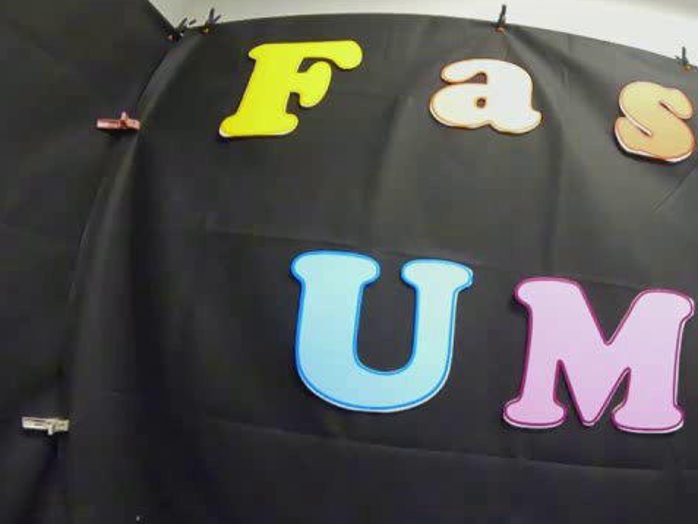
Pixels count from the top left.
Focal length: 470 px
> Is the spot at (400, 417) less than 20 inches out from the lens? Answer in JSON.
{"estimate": false}
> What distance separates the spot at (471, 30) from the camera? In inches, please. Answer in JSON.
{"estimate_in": 43.4}
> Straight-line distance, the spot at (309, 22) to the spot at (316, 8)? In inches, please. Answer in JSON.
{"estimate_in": 3.5}
